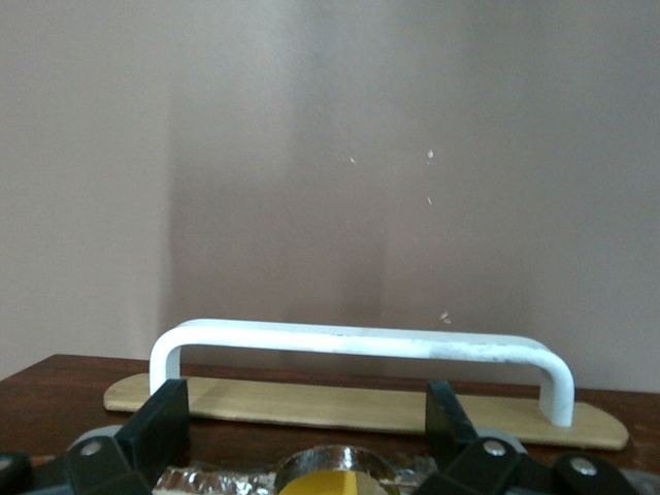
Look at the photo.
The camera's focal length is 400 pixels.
camera range to the spot at 67,27 (cm): 28.9
nearest pick (the spot at 550,243, the handle at 361,341): handle at 361,341
the spot at 463,471 depth (cm): 9.4
